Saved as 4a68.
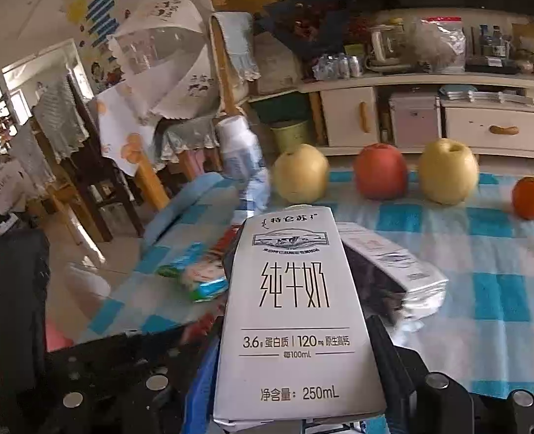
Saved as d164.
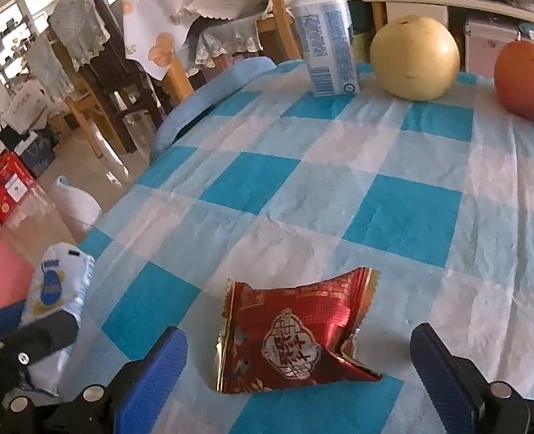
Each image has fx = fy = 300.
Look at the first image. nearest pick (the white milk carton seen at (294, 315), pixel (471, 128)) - The white milk carton seen at (294, 315)
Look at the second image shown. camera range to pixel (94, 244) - 0.23 m
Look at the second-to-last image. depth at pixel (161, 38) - 1.14 m
